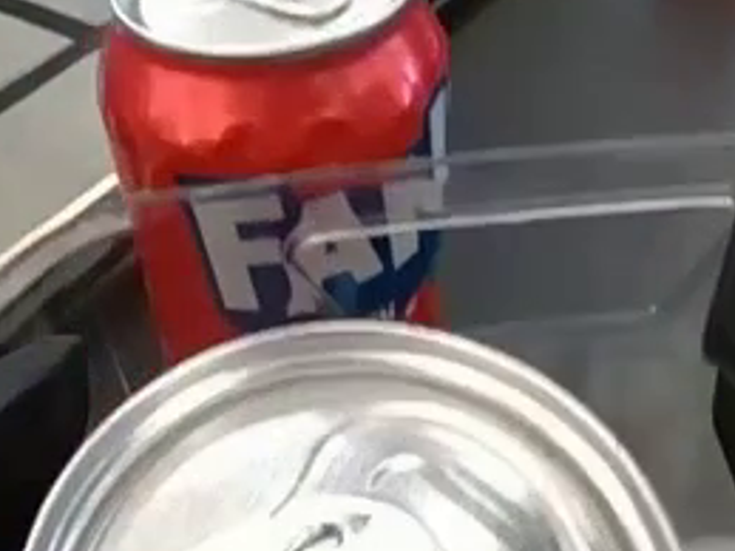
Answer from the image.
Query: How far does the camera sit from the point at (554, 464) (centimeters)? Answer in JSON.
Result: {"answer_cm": 8.4}
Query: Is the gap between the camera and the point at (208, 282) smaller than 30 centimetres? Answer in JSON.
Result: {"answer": true}
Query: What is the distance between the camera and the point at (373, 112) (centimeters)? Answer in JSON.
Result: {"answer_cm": 15.1}
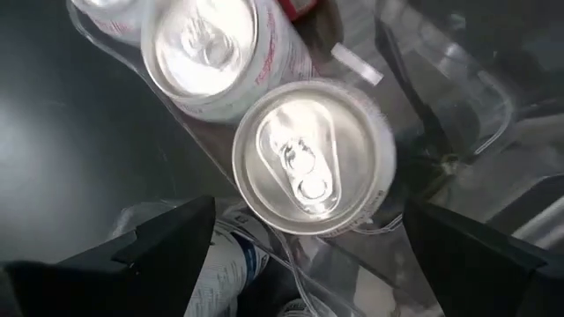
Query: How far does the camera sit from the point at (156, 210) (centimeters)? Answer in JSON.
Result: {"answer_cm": 27.5}
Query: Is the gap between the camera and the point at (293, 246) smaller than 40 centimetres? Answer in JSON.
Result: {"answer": true}
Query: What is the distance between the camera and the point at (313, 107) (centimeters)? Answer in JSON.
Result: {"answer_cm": 9.8}
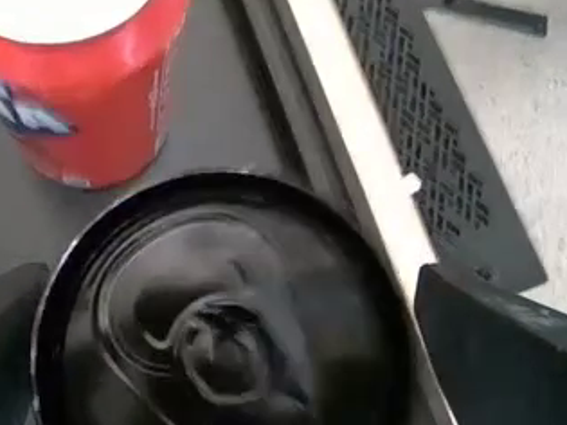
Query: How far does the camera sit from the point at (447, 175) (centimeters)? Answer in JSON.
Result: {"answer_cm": 58.5}
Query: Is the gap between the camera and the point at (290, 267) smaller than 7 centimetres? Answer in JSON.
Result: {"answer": false}
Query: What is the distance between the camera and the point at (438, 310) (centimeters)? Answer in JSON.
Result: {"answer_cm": 10.6}
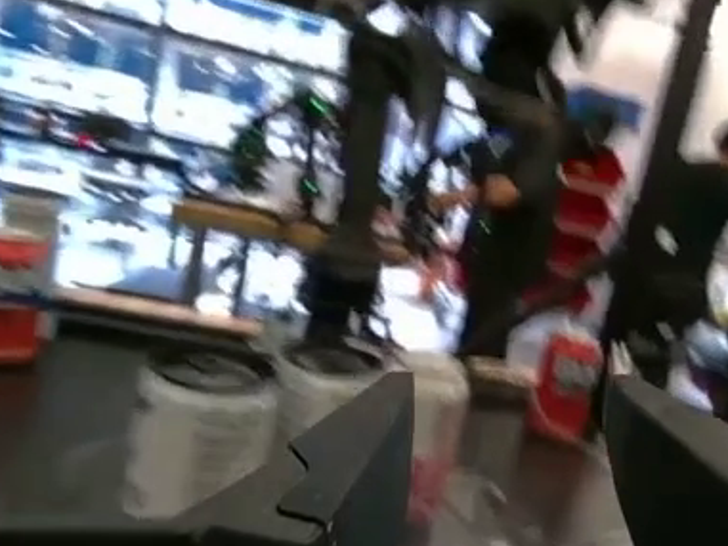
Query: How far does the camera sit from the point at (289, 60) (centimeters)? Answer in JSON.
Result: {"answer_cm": 419.4}
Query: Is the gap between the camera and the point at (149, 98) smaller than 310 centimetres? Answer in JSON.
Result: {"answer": false}
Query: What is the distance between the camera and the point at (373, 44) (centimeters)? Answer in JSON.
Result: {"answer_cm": 67.0}
